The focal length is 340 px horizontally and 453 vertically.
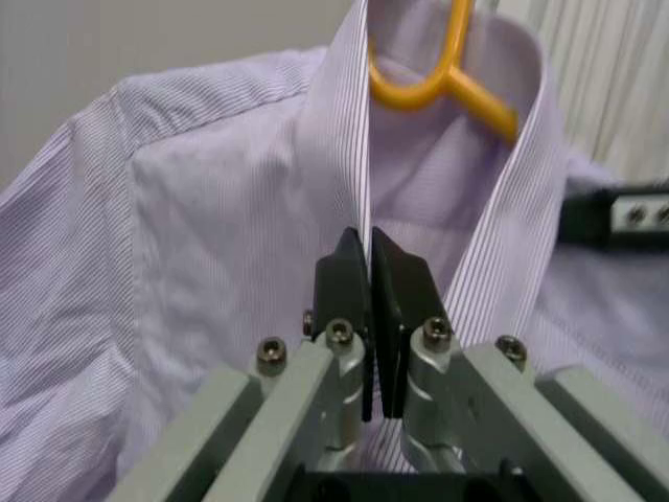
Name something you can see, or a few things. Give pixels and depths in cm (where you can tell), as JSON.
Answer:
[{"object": "collar", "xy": [364, 225], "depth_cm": 13.7}, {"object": "yellow hanger", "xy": [443, 78]}]

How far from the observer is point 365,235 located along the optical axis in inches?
5.32

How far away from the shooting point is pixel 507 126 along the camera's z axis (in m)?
0.172

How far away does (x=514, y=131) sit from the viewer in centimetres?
17.2
